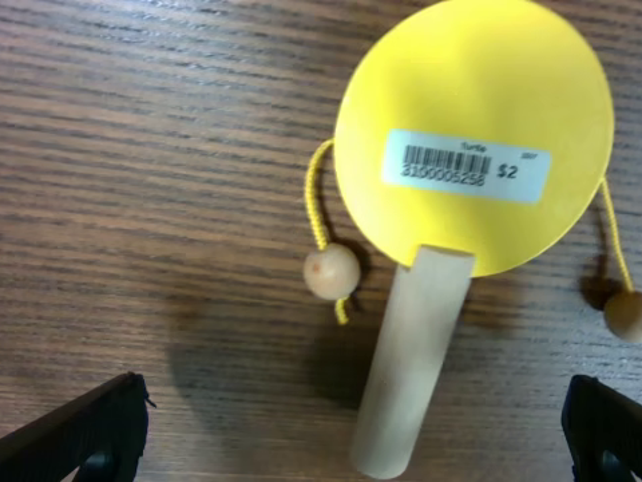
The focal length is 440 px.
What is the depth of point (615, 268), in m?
0.100
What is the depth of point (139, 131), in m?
0.085
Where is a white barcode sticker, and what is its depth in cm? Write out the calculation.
Position in the image: (439, 162)
Opposite edges: (386, 155), (546, 178)
Span in pixels = √((546 - 386)² + (178 - 155)²) = 162 px
Actual span ≈ 3.0 cm
Distance from the camera = focal length · actual span / span in pixels = 440 · 3.0 / 162 = 8.1 cm
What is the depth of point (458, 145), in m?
0.076
